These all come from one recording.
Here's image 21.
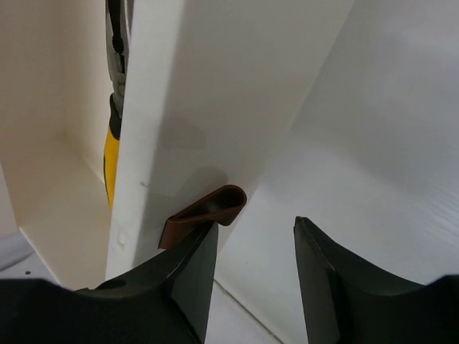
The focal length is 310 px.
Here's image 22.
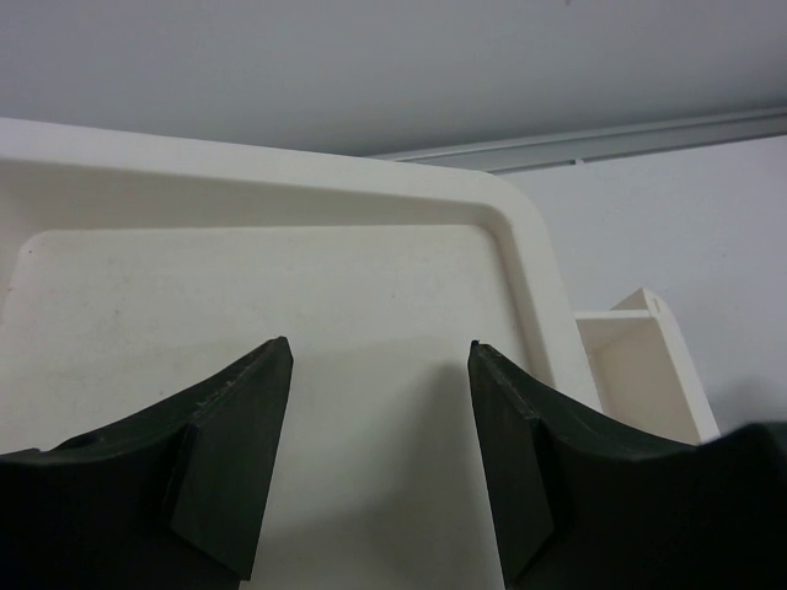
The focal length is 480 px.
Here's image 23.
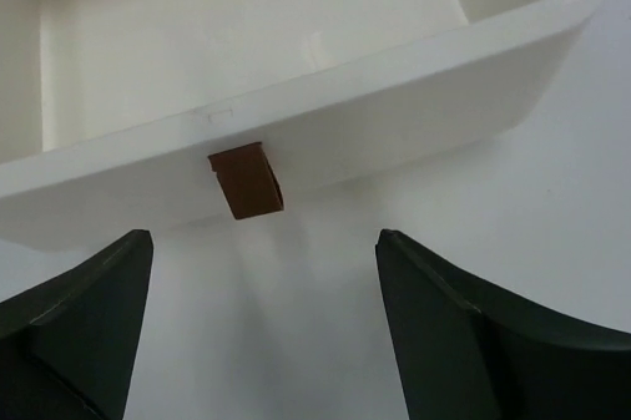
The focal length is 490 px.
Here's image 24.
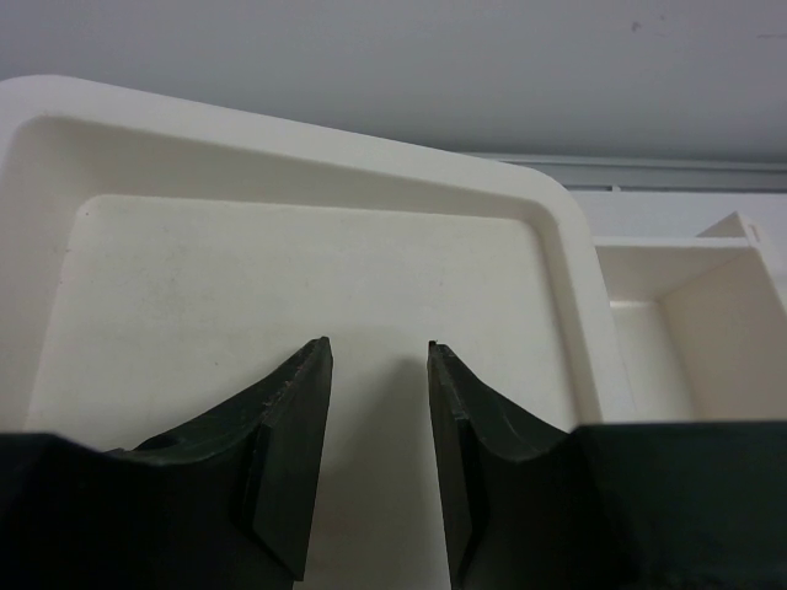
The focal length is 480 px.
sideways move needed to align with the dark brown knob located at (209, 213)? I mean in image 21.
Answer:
Approximately 1.9 cm left.
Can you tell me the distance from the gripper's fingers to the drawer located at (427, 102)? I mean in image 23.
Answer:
My estimate: 8.3 cm.
